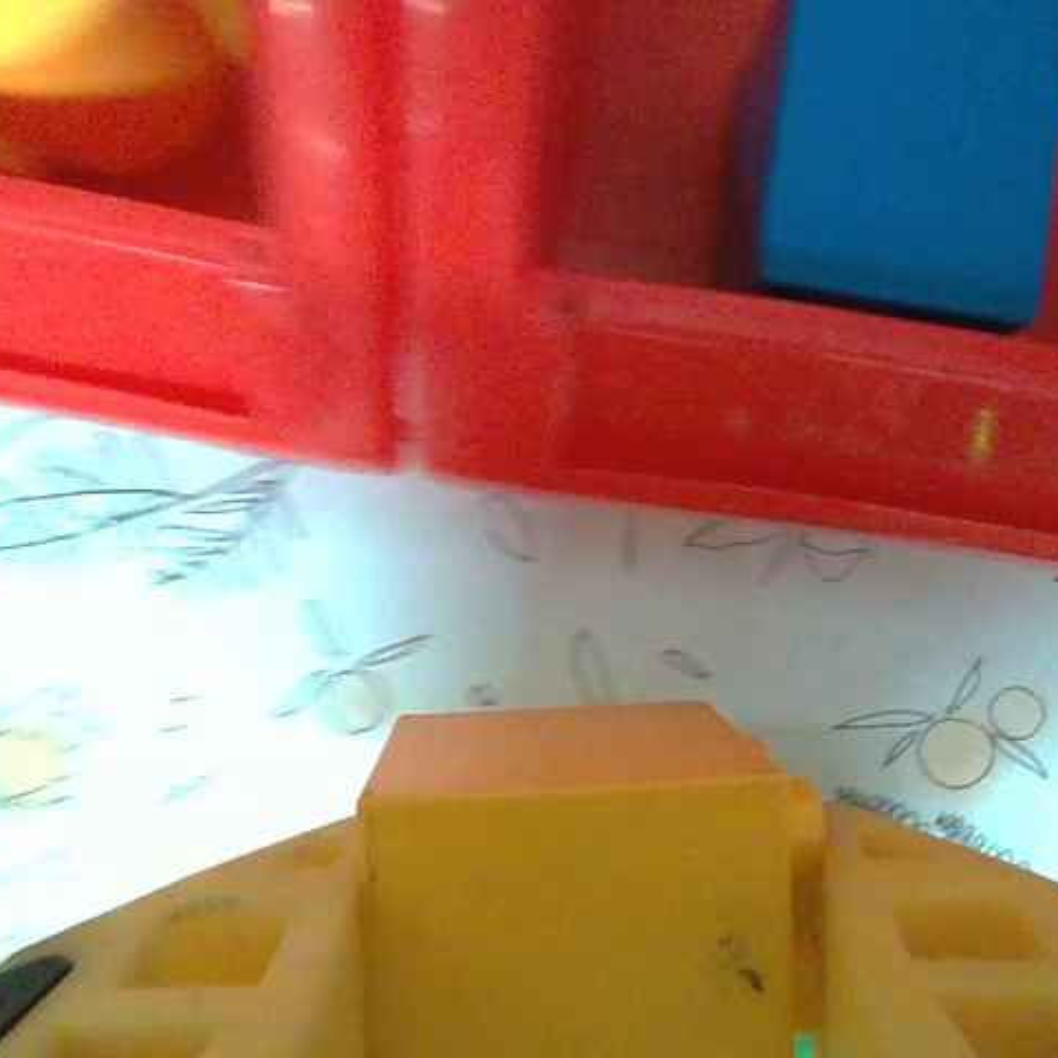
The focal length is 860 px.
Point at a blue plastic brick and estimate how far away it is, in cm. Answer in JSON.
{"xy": [918, 155], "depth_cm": 9.2}
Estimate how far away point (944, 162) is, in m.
0.09
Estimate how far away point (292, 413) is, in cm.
9.0
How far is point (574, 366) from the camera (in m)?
0.08
